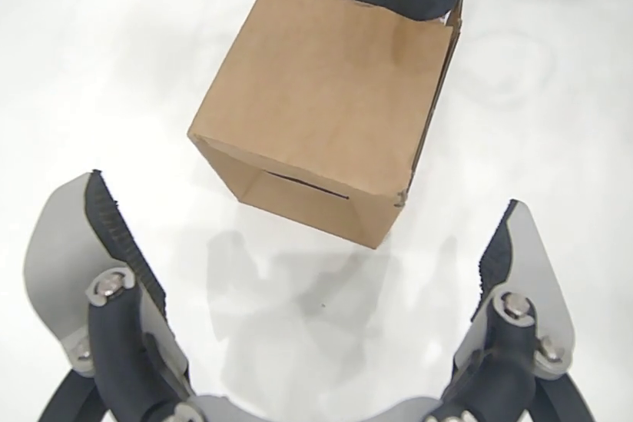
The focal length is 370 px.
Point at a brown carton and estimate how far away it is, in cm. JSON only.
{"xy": [311, 121], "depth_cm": 13.4}
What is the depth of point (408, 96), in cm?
13.7
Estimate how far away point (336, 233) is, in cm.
19.5
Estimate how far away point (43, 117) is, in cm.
22.6
